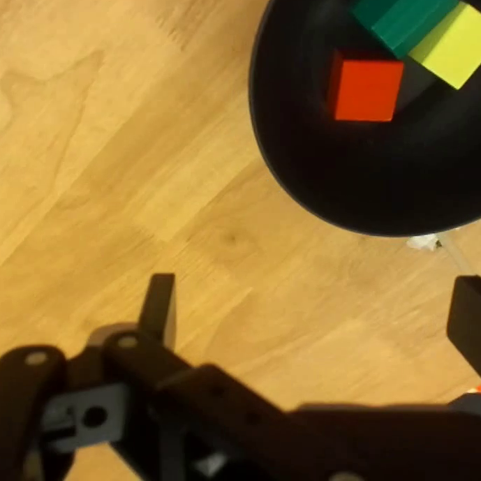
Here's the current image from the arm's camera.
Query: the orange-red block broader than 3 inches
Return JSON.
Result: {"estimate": false}
